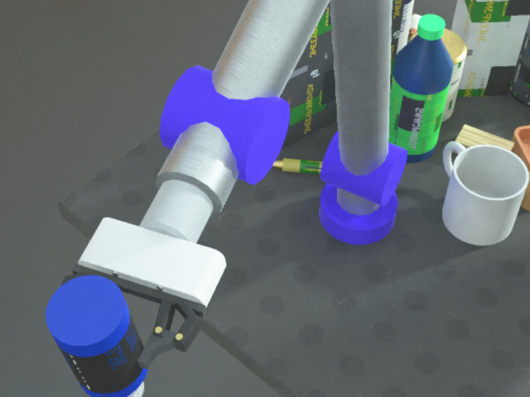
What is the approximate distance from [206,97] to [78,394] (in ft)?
3.596

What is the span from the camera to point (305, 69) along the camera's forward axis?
1.128m

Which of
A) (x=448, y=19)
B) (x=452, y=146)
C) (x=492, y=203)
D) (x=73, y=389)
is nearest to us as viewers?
(x=492, y=203)

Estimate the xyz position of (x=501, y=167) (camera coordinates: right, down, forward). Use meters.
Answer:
(0.281, -0.037, 1.121)

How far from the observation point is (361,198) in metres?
1.072

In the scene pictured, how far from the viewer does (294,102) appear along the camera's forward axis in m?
1.158

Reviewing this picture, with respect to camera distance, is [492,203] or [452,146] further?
[452,146]

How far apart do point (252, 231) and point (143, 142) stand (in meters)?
0.202

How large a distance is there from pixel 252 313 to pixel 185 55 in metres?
1.308

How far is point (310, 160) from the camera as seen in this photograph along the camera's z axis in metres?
1.179

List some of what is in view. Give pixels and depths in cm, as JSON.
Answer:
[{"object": "mug", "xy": [485, 180], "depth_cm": 114.8}]

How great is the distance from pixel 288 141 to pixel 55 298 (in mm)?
659

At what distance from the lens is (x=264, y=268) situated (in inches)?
42.85

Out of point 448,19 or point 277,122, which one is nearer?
point 277,122

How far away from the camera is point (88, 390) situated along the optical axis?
2.046 ft

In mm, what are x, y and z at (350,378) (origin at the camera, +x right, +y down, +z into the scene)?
(91, 190, 998)

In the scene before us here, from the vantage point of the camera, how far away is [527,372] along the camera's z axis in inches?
39.57

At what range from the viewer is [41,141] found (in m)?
2.065
